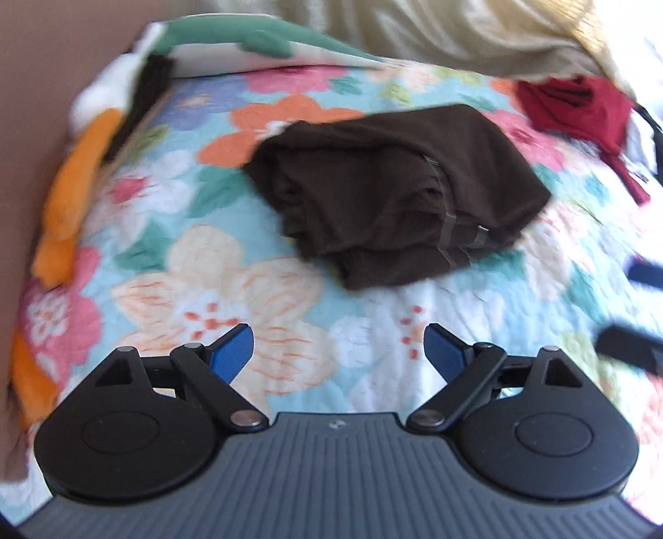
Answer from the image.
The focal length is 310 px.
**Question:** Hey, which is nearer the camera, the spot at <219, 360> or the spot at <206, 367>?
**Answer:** In the comparison between the spot at <219, 360> and the spot at <206, 367>, the closer to the camera is the spot at <206, 367>.

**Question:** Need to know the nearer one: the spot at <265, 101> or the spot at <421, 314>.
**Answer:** Depth-wise, of the spot at <265, 101> and the spot at <421, 314>, the nearer is the spot at <421, 314>.

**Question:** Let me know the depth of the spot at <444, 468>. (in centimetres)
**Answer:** The distance from the camera to the spot at <444, 468> comes out to 4.4 cm.

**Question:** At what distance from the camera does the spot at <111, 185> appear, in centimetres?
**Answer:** The depth of the spot at <111, 185> is 26.6 cm.

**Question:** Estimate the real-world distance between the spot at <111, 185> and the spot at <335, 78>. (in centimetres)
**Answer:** The spot at <111, 185> and the spot at <335, 78> are 34.2 cm apart.

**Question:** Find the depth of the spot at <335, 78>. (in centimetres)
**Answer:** The estimated depth of the spot at <335, 78> from the camera is 41.2 cm.

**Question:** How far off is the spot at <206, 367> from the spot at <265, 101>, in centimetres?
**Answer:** The distance from the spot at <265, 101> to the spot at <206, 367> is 37.1 cm.

